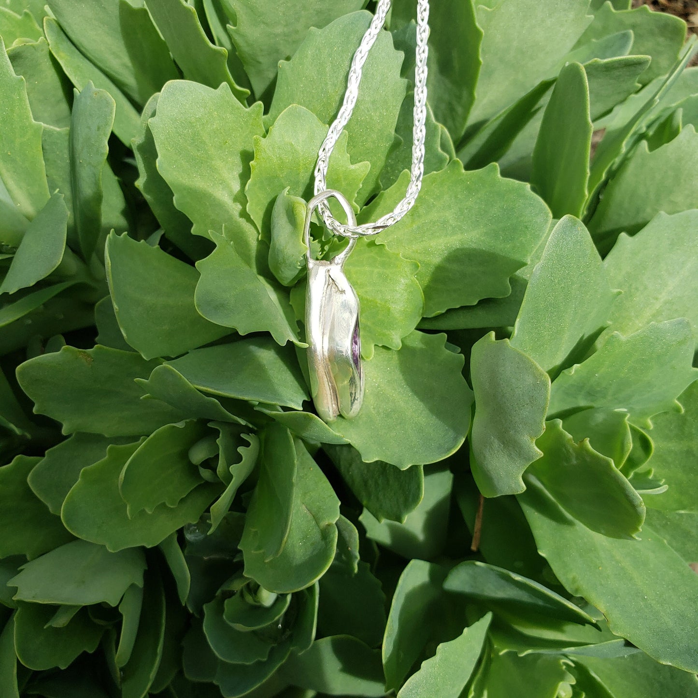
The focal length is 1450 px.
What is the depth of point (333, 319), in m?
0.226
